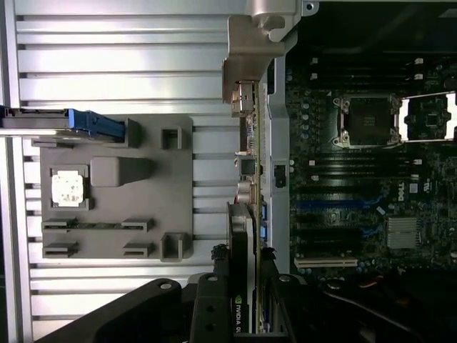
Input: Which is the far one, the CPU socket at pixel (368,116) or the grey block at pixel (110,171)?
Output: CPU socket
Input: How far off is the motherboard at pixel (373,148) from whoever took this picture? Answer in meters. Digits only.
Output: 0.394
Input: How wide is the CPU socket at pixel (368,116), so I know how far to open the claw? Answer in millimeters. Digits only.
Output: 84
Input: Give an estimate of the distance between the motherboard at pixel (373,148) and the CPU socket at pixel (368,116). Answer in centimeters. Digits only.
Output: 4.6
